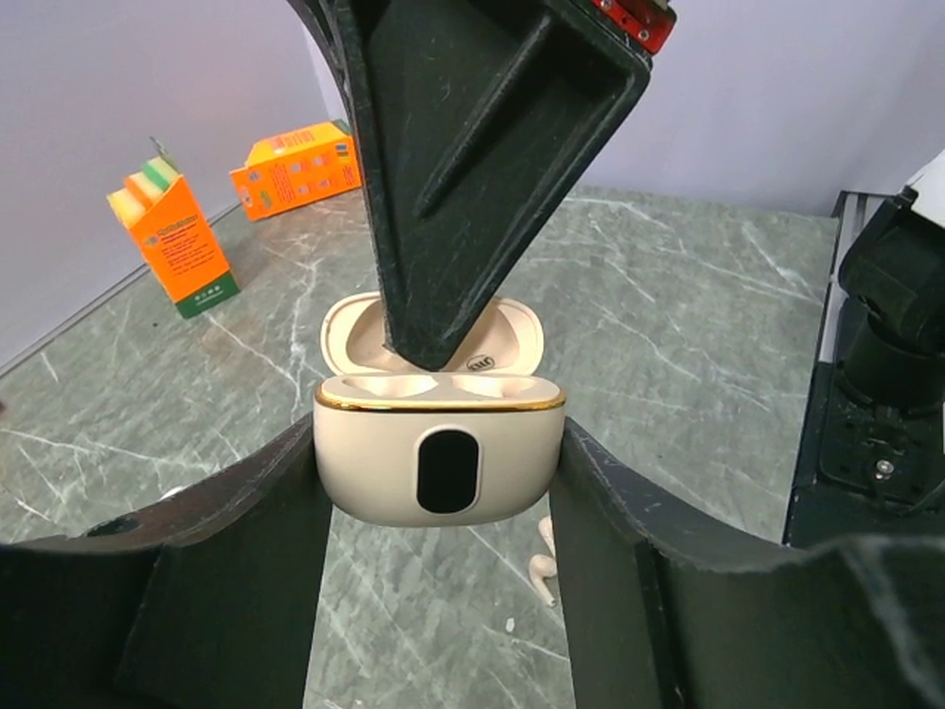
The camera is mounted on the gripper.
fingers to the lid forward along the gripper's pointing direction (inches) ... 0.6
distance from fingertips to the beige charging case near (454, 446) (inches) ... 1.4
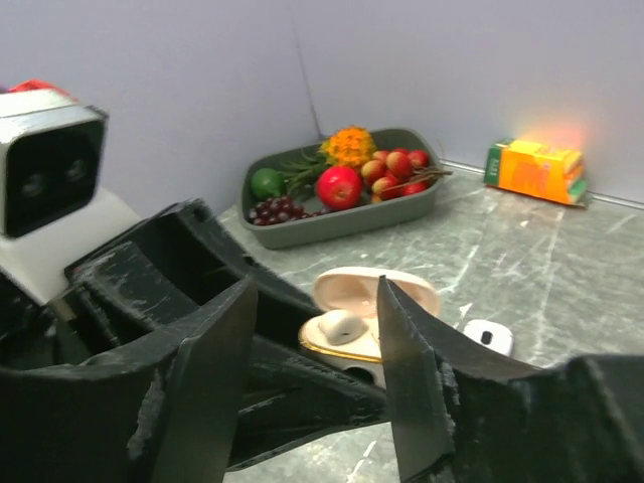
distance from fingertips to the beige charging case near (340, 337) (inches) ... 0.9
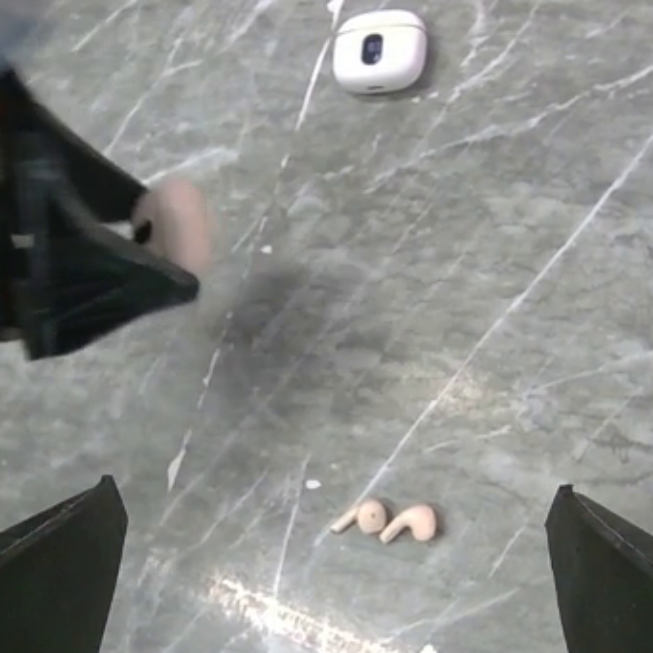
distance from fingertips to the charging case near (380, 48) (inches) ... 13.8
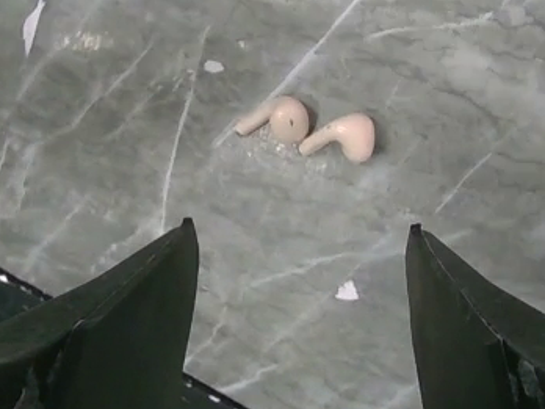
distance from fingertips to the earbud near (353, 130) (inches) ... 3.4
